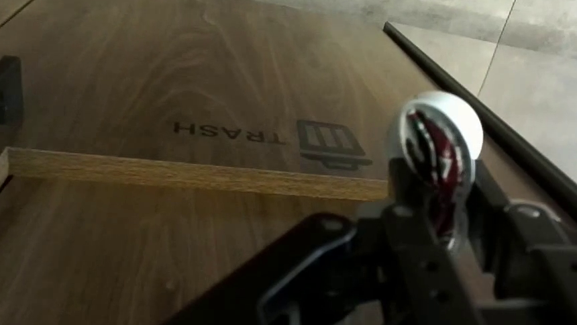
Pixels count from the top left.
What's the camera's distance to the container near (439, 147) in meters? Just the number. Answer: 0.147
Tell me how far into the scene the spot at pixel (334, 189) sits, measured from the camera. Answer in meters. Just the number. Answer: 0.363
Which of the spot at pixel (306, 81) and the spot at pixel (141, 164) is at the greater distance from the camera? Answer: spot at pixel (306, 81)
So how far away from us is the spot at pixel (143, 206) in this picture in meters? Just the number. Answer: 0.311
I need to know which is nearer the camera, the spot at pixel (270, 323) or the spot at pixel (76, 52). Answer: spot at pixel (270, 323)
